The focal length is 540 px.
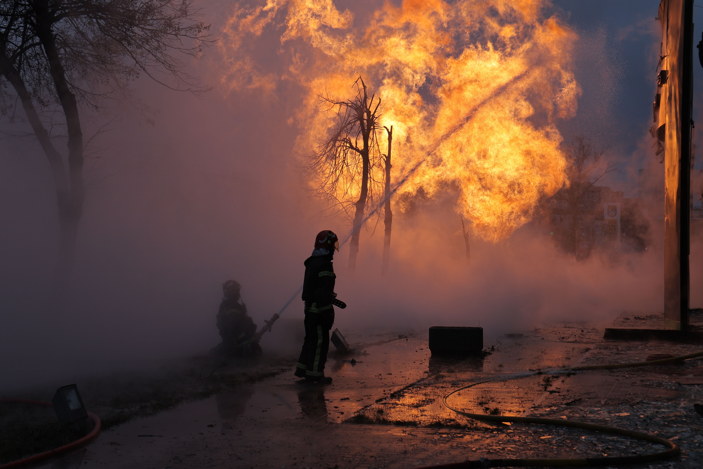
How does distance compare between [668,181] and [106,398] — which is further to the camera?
[668,181]

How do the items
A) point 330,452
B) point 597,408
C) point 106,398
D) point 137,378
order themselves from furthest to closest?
point 137,378 → point 106,398 → point 597,408 → point 330,452

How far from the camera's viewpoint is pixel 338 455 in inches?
151

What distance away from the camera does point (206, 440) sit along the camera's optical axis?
14.1ft

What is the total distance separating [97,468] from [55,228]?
13440 mm

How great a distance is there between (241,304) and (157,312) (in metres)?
5.02

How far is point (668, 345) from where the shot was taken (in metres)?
9.11

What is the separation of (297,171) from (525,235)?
20629 millimetres

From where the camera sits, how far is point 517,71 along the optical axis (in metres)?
16.6

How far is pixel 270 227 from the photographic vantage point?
18.2 m

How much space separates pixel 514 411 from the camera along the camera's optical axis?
4.89 metres

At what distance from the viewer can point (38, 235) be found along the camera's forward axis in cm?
1492

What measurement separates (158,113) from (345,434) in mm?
13500

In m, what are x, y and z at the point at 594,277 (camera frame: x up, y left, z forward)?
(-1.76, -9.90, 22.19)

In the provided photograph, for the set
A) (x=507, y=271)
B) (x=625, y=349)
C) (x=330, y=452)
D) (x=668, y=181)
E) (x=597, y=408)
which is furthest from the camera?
(x=507, y=271)

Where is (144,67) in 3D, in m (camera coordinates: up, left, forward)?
(3.55, 4.40, 11.40)

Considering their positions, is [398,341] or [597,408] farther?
[398,341]

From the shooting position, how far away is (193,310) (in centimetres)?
1288

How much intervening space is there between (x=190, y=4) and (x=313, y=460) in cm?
1005

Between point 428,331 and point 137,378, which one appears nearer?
point 137,378

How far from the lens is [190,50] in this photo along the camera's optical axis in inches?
489

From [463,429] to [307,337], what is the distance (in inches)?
114

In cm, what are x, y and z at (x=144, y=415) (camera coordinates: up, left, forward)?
(-171, 196, 510)
